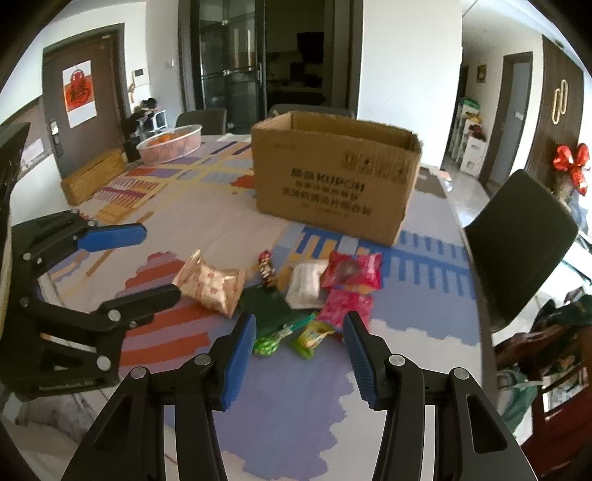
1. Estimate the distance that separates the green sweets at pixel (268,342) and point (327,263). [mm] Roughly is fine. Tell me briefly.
About 119 mm.
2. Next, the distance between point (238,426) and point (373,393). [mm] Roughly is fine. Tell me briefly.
The distance is about 157 mm.
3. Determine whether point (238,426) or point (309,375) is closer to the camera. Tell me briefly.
That's point (238,426).
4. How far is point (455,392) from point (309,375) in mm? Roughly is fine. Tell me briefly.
The distance is about 162 mm.
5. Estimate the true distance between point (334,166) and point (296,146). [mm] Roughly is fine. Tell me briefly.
roughly 55 mm
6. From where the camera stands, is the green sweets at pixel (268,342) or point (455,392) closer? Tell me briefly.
Point (455,392) sits closer.
